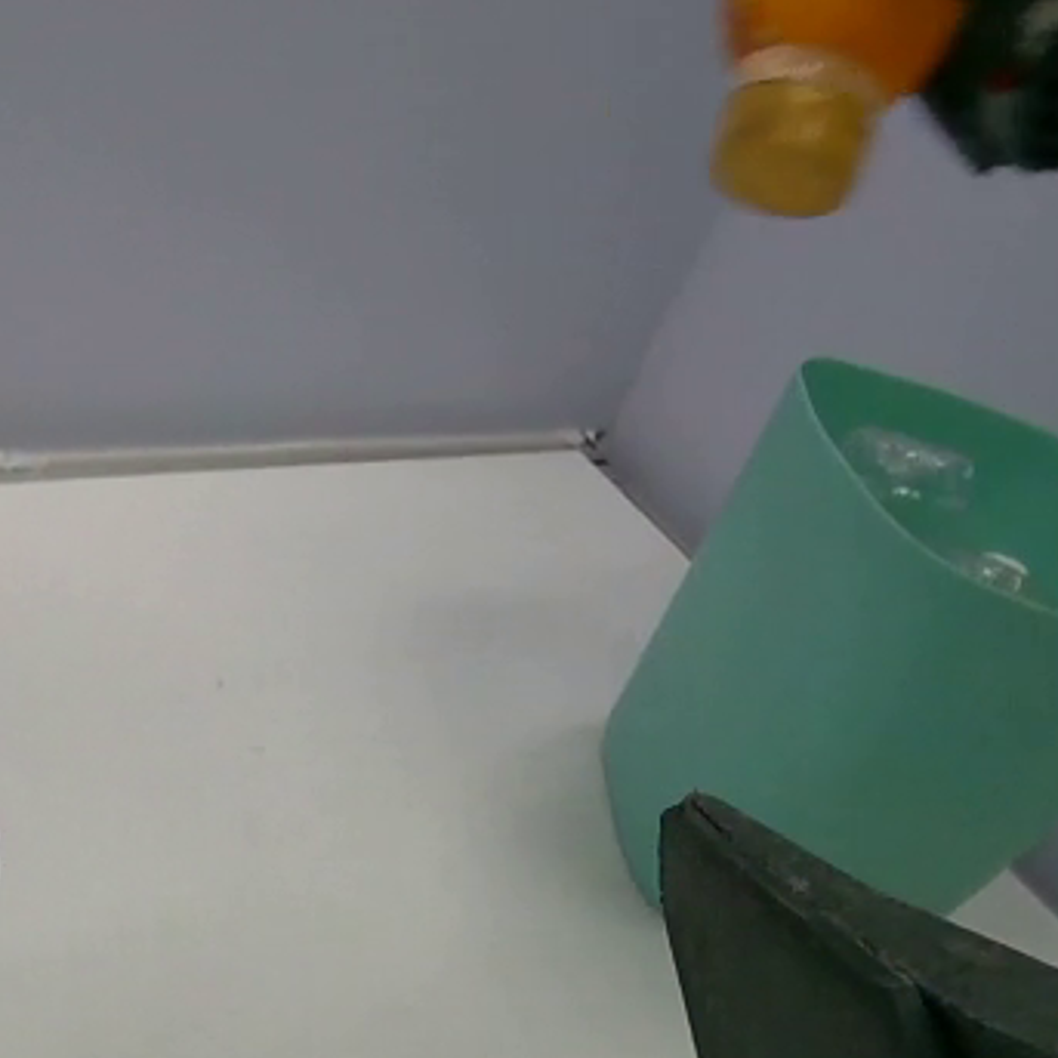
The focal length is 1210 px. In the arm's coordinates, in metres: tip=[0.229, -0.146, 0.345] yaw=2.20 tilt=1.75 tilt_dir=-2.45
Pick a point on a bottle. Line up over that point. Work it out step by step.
Bottle: pixel (825, 47)
Going straight down, the gripper lands: below the picture
Offset right in the picture ≈ 0.104 m
Offset up in the picture ≈ 0.231 m
Picture right, in the arm's axes = (cos(yaw), sin(yaw)) = (cos(2.20), sin(2.20)) = (-0.589, 0.808)
Picture up, in the arm's axes = (-sin(yaw), cos(yaw)) = (-0.808, -0.589)
Move = offset right · picture right + offset up · picture up = 0.104 · (-0.589, 0.808) + 0.231 · (-0.808, -0.589) = (-0.248, -0.052) m
Target = tip + move = (0.229, -0.146) + (-0.248, -0.052) = (-0.019, -0.198) m
Distance to move = √((-0.248)² + (-0.052)²) = 0.253 m
Lined up before the move (within 0.02 m)? 0.253 ≥ 0.02, so no
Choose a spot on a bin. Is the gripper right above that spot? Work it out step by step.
Bin: pixel (889, 723)
Going straight down, the gripper lands: below the picture
Offset right in the picture ≈ 0.281 m
Offset up in the picture ≈ 0.267 m
Picture right, in the arm's axes = (cos(yaw), sin(yaw)) = (cos(2.20), sin(2.20)) = (-0.589, 0.808)
Picture up, in the arm's axes = (-sin(yaw), cos(yaw)) = (-0.808, -0.589)
Move = offset right · picture right + offset up · picture up = 0.281 · (-0.589, 0.808) + 0.267 · (-0.808, -0.589) = (-0.381, 0.070) m
Target = tip + move = (0.229, -0.146) + (-0.381, 0.070) = (-0.152, -0.076) m
Distance to move = √((-0.381)² + 0.070²) = 0.387 m
Lined up (within 0.02 m)? 0.387 ≥ 0.02, so no
